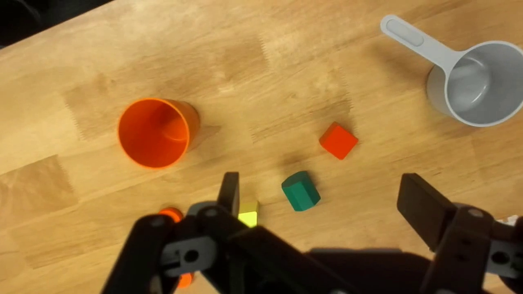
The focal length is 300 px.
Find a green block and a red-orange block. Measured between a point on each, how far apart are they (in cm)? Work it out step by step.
Green block: pixel (302, 191), depth: about 36.8 cm
Red-orange block: pixel (339, 140), depth: about 35.9 cm
Offset across the image: about 7.6 cm
Depth offset = 36.8 - 35.9 = 0.9 cm
Distance = sqrt(offset across the image^2 + depth offset^2) = sqrt(7.6^2 + 0.9^2) = 7.7 cm
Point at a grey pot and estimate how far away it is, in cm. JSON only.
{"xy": [437, 87], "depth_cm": 32.9}
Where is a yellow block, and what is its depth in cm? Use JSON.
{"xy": [248, 213], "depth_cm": 38.2}
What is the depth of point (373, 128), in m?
0.38
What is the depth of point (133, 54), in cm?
37.6
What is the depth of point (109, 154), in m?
0.41
